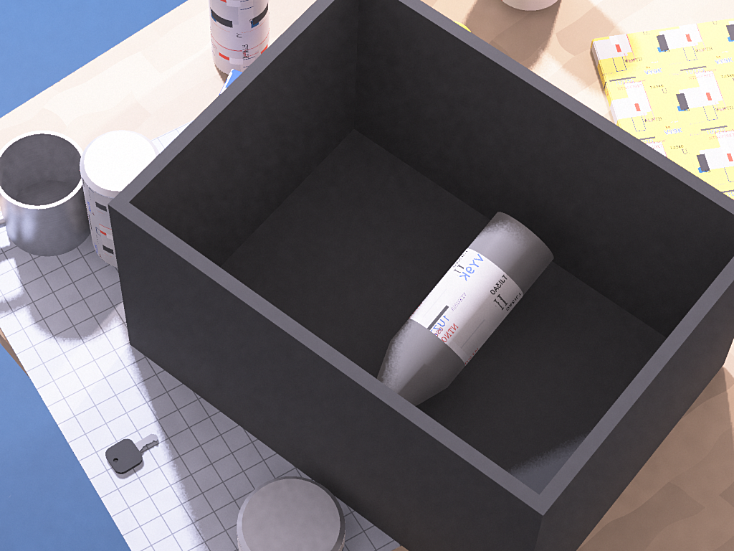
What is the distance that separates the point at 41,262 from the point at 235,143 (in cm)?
23.5

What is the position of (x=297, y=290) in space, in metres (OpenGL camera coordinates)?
(-0.059, -0.013, -1.719)

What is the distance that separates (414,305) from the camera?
1715mm

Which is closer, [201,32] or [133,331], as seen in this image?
[133,331]

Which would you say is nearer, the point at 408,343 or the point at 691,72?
the point at 408,343

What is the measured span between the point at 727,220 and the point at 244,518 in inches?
17.27

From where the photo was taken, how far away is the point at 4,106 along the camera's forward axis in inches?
102.86

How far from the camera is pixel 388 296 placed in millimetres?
1718

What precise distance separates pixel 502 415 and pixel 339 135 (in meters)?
0.300

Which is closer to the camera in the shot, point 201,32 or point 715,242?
point 715,242

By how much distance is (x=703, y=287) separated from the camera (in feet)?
5.286

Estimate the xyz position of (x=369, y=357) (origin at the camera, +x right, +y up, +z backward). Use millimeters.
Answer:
(2, -69, -1688)

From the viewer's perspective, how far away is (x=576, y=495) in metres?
1.453

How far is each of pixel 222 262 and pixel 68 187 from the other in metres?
0.157

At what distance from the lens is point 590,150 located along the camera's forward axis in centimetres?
157.8

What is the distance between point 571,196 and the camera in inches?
64.76

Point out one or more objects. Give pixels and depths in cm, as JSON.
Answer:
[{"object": "bottle", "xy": [464, 309], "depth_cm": 161.8}]

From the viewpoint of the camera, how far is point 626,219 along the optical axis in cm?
161.4
